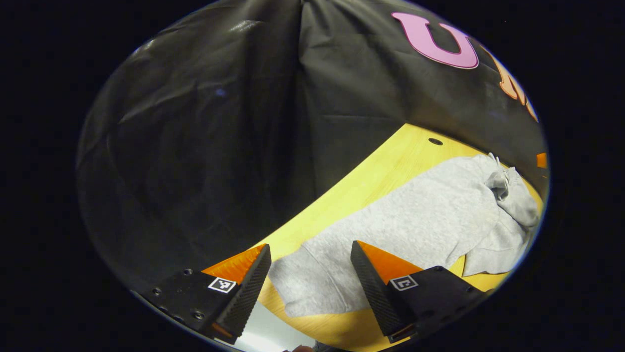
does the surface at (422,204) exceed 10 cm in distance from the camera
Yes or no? Yes
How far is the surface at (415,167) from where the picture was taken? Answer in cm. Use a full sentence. Looking through the camera, the surface at (415,167) is about 31.1 cm away.
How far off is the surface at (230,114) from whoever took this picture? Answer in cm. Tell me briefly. The surface at (230,114) sits 32.2 cm from the camera.
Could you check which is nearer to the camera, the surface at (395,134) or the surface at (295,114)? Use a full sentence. Between the surface at (395,134) and the surface at (295,114), the one closer to the camera is the surface at (395,134).
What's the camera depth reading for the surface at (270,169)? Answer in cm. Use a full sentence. The camera's distance to the surface at (270,169) comes out to 53.8 cm.
